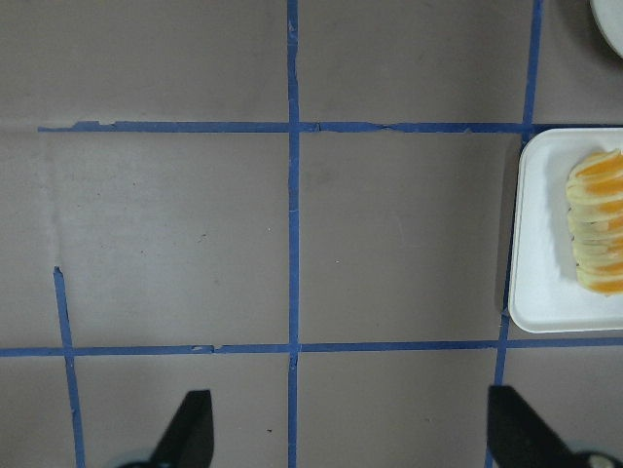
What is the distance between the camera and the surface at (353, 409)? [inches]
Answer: Somewhere near 20.8 in.
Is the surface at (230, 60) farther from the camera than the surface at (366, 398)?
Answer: no
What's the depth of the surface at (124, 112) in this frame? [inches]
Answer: Looks like 17.4 in.
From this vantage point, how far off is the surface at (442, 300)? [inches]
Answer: 19.8 in.
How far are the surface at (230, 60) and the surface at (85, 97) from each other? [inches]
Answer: Close to 5.7 in.
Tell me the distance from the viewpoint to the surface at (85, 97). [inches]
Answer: I'd say 17.2 in.
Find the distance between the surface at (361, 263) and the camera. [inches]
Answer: Approximately 19.3 in.
